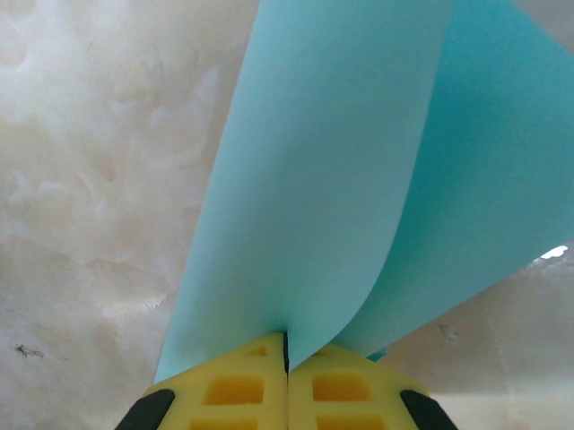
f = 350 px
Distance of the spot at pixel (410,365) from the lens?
The camera is 8.5 centimeters from the spot at pixel (410,365).
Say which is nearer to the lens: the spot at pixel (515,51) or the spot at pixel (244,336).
The spot at pixel (515,51) is closer.
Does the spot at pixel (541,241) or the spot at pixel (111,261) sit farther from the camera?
The more distant is the spot at pixel (111,261).
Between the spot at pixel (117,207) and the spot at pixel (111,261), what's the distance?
Estimated: 1.9 centimeters.
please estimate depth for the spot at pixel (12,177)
The spot at pixel (12,177) sits about 10.1 centimeters away.
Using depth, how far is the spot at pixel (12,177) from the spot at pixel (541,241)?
That's roughly 13.2 centimeters.
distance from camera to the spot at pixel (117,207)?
I'd say 9.3 centimeters.
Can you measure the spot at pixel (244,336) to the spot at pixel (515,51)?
My estimate is 8.2 centimeters.
